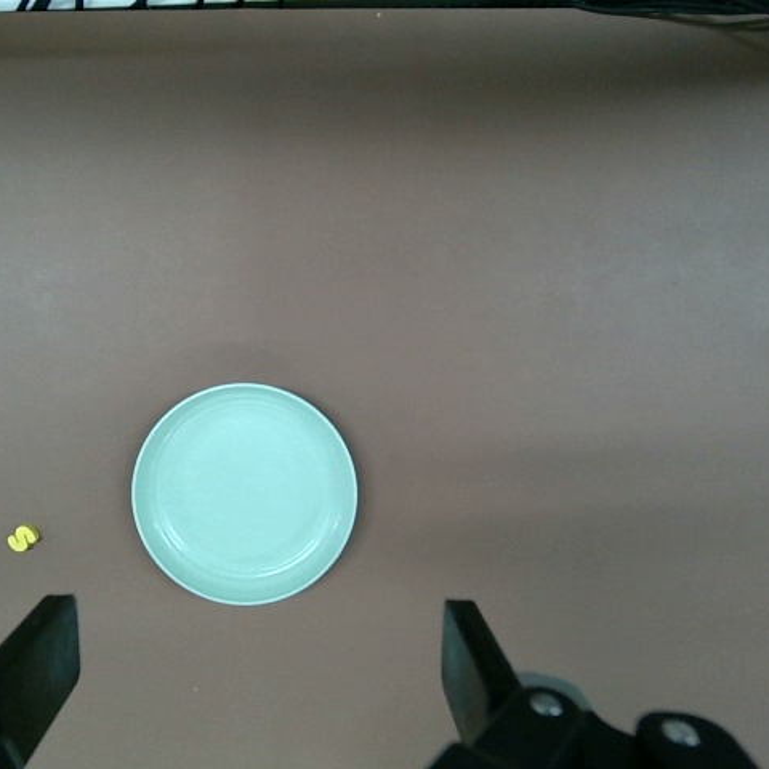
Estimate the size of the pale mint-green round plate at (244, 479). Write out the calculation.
Actual size ≈ 19.9 cm
Opposite edges: (165, 415), (323, 573)
Size in pixels = √((323 − 165)² + (573 − 415)²) = 223 px
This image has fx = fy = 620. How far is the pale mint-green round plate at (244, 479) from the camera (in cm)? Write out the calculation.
Depth = focal length × actual size / size in pixels = 620 × 19.9 / 223 = 55.3 cm
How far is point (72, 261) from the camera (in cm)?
55.8
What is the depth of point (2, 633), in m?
0.582
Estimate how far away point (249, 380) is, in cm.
56.6
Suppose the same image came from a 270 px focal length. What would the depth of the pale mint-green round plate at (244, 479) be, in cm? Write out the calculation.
Depth = focal length × actual size / size in pixels = 270 × 19.9 / 223 = 24.1 cm
